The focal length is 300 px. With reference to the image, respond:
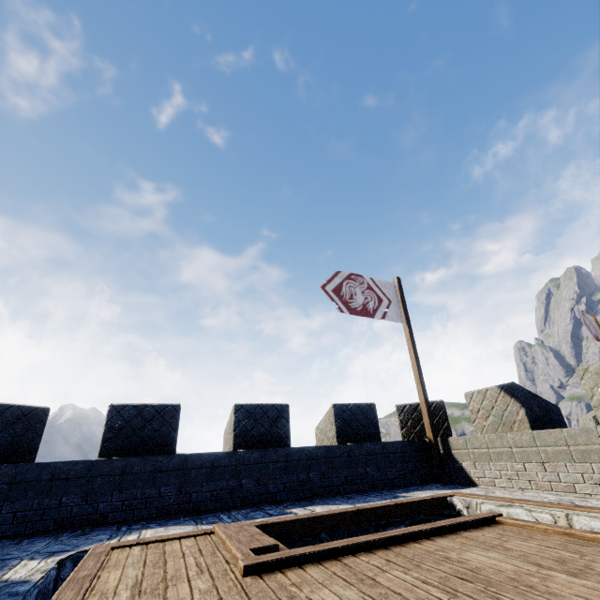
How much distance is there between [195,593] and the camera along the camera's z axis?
234cm

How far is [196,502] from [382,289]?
709 centimetres

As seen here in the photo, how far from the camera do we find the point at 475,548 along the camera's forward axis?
291cm

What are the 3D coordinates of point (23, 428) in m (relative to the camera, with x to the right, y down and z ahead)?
(-5.05, 2.36, 5.49)

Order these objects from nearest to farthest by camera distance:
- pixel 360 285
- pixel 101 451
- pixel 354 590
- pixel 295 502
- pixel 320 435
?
pixel 354 590
pixel 101 451
pixel 295 502
pixel 320 435
pixel 360 285

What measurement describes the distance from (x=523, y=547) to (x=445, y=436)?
582 cm

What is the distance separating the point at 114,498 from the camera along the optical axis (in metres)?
5.22

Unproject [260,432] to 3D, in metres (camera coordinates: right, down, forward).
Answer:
(-0.91, 3.02, 6.84)

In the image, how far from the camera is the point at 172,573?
2791mm

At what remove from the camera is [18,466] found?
4938 millimetres

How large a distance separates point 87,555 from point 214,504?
2.67 m

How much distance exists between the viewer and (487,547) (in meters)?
2.94

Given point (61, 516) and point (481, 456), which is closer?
point (61, 516)

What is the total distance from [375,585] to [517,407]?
573 centimetres

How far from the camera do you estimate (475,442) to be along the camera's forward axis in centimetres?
682

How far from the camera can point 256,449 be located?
641 centimetres

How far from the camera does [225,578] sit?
2.59m

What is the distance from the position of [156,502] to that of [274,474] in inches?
88.4

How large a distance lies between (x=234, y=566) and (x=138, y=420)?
4166mm

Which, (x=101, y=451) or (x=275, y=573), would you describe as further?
(x=101, y=451)

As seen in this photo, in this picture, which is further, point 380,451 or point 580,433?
point 380,451

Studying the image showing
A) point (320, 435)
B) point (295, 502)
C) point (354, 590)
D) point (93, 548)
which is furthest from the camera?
point (320, 435)

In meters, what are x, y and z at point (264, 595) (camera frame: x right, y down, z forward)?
(-0.26, 2.20, 2.23)
